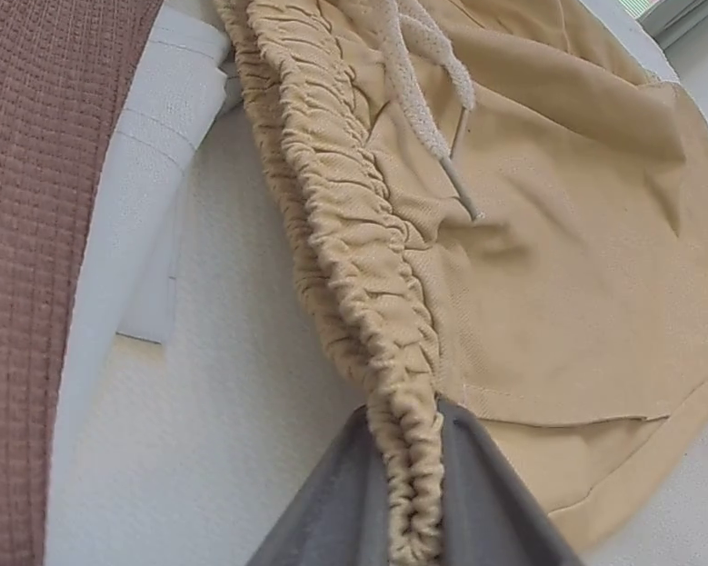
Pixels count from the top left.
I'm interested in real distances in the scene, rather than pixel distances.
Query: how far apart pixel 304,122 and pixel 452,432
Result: ~6.7 centimetres.
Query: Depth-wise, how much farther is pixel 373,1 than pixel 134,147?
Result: ~2.7 centimetres.
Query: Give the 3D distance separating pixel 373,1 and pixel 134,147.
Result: ~7.7 centimetres.
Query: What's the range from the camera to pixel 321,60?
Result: ~10.7 centimetres.
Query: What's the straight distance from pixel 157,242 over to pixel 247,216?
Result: ~2.4 centimetres.
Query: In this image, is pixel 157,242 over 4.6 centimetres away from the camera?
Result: Yes.
